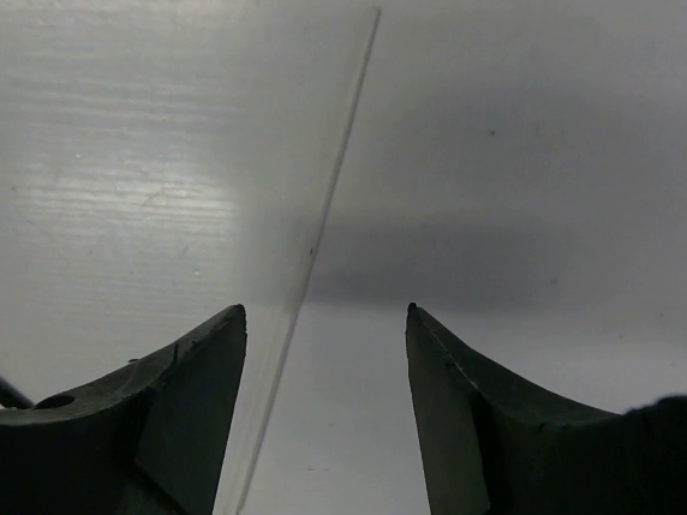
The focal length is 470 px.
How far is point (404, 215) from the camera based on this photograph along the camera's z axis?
183mm

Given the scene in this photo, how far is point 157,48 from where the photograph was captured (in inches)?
6.19

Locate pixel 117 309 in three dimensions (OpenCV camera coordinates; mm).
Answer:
(-93, 21, 192)

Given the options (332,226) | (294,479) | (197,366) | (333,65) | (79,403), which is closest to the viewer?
(79,403)

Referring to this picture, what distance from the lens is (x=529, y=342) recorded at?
0.207 metres

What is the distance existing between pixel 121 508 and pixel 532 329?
0.585ft

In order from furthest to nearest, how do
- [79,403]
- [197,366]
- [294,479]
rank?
1. [294,479]
2. [197,366]
3. [79,403]

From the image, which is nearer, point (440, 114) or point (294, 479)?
point (440, 114)

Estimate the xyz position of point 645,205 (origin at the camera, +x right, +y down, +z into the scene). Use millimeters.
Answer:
(120, -21, 186)

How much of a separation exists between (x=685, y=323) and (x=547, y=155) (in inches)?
4.14

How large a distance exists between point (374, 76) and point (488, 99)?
0.137ft

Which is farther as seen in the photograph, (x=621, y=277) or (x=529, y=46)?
(x=621, y=277)

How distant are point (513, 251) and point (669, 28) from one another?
9.3 cm

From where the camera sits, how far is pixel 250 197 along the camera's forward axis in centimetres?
17.8

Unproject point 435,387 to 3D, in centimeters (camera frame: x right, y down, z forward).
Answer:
(2.0, 2.9, 10.3)

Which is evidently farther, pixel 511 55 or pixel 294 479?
pixel 294 479

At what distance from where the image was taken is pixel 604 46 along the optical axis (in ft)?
0.537

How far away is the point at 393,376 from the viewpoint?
0.210 metres

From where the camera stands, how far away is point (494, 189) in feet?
0.594

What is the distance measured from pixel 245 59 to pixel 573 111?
11.9 cm

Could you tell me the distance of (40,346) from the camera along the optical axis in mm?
196

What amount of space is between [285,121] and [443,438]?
119 mm

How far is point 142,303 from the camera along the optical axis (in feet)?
0.628
